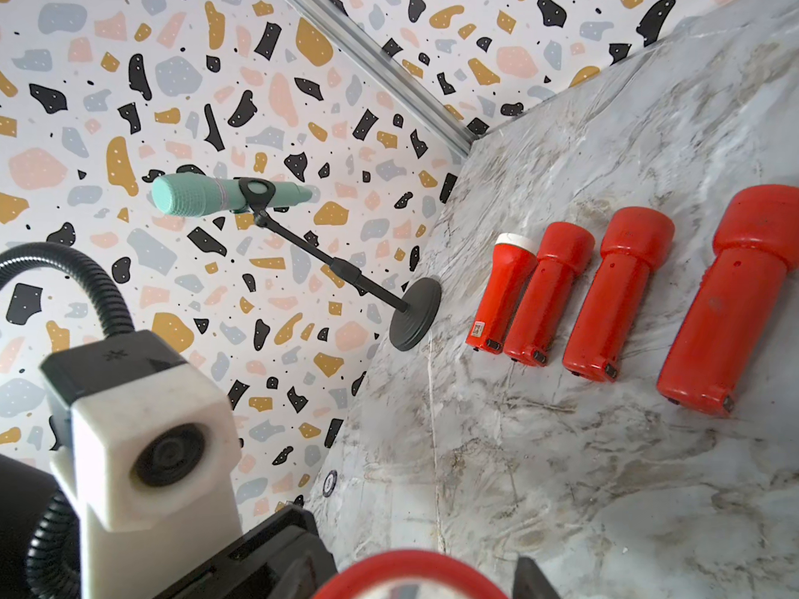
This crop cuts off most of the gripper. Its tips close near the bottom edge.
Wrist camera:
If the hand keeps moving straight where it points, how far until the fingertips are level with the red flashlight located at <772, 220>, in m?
Around 0.163 m
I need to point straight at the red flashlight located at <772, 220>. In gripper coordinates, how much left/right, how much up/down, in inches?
Right: 7.6 in, then up: 1.9 in
